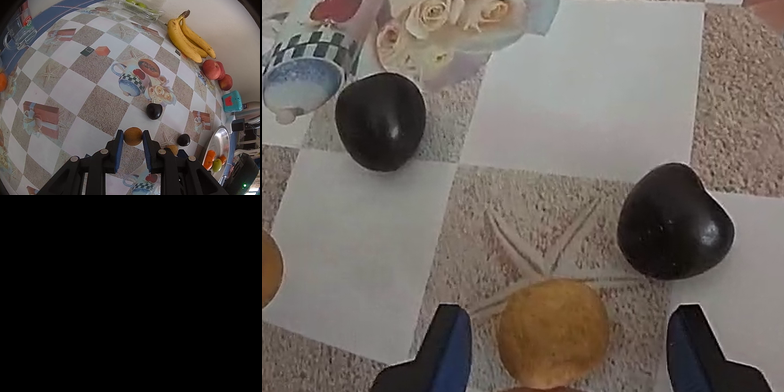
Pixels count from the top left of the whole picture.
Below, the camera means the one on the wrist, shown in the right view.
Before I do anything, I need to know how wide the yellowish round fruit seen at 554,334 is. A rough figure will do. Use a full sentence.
A gripper closing on the yellowish round fruit seen at 554,334 needs an opening of about 27 mm.

